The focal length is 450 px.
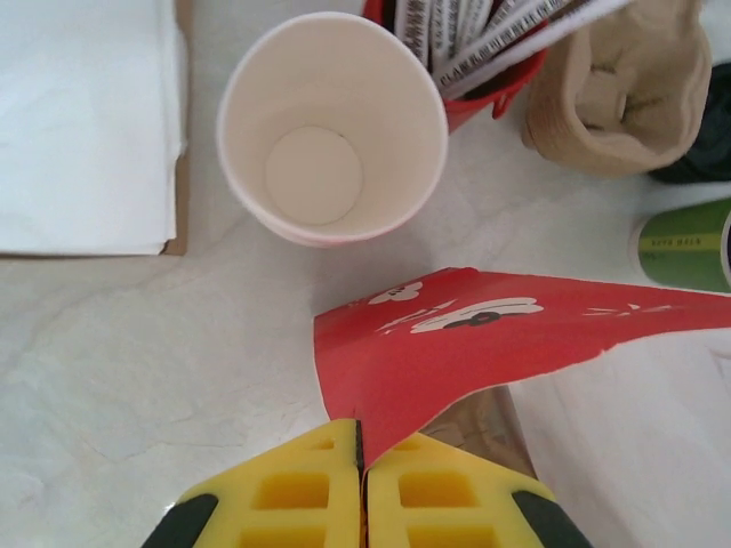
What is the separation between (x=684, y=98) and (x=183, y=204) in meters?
0.344

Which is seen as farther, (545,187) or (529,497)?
(545,187)

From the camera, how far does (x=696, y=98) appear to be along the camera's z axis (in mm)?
296

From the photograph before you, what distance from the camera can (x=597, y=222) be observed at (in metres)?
0.385

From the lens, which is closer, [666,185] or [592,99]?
[592,99]

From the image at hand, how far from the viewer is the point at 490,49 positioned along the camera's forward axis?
0.265m

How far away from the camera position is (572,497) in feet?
1.248

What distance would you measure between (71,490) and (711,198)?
581 mm

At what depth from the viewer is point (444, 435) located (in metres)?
0.330

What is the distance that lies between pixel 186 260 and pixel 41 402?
0.142 metres

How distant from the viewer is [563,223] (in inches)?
14.95

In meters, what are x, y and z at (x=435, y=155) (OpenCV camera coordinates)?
(0.031, -0.049, 0.182)

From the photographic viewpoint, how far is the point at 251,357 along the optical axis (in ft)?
1.114

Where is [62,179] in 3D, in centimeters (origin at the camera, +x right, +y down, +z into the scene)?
(-17.0, -5.5, 25.4)

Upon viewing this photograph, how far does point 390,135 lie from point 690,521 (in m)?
0.445

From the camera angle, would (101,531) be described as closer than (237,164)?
No

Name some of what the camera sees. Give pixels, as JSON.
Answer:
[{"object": "gift-print paper bag", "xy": [480, 344]}]

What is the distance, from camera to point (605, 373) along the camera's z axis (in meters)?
0.385
